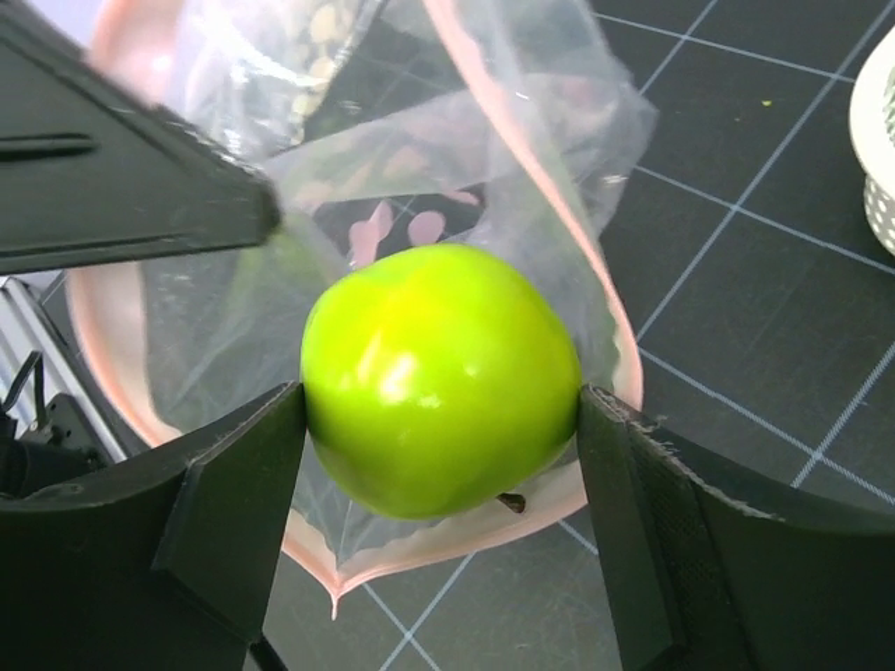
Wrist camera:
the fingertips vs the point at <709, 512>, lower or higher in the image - higher
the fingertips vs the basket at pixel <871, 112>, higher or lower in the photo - lower
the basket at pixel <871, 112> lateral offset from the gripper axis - 18.7 centimeters right
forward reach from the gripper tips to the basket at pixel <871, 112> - 14.6 centimeters
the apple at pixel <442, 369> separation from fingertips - 2.6 centimeters
